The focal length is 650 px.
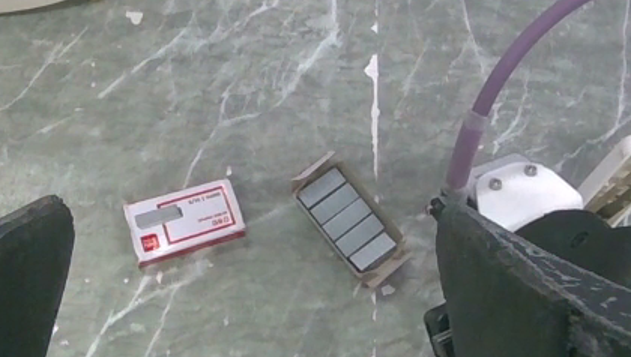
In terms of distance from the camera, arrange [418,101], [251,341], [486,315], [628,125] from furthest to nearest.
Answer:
1. [628,125]
2. [418,101]
3. [251,341]
4. [486,315]

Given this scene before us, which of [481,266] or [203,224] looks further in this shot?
[203,224]

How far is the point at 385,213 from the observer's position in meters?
0.440

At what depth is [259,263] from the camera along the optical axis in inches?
16.32

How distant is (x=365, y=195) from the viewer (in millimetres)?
440

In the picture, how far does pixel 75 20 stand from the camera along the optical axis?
44.6cm

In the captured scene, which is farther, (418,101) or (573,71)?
(573,71)

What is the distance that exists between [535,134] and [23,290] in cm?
43.7

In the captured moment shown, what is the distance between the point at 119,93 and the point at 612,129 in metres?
0.371

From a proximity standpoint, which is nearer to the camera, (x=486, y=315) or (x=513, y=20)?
(x=486, y=315)

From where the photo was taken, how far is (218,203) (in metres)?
0.405

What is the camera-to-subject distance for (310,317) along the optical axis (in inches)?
16.12

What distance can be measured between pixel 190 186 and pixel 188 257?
0.047 metres

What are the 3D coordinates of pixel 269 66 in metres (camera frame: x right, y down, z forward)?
(-0.033, -0.081, 0.466)

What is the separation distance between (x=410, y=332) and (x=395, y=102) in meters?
0.163

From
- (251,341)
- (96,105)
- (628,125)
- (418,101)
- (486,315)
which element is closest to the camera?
(486,315)

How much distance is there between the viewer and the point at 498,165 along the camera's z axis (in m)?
0.312

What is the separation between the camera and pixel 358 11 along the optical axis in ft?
1.639

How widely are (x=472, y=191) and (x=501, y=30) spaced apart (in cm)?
26.5

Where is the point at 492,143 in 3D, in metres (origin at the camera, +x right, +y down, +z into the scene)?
(0.129, -0.027, 0.483)

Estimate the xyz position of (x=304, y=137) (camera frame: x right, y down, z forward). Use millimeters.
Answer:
(-8, -29, 453)

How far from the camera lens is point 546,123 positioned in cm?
49.9

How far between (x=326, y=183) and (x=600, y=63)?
0.260 metres
